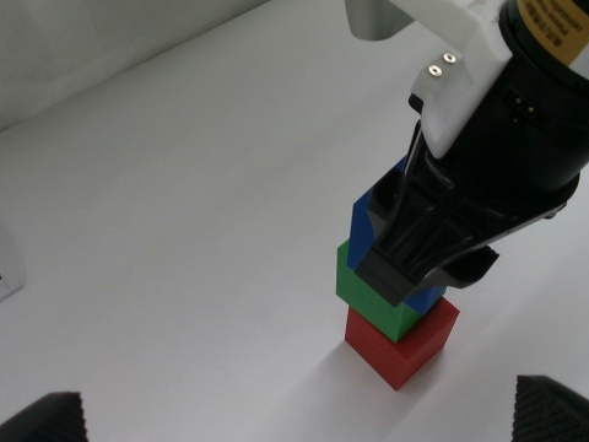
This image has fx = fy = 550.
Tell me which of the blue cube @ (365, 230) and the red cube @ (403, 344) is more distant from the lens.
It would be the red cube.
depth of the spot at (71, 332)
Its depth is about 383 mm.
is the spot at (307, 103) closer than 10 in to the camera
no
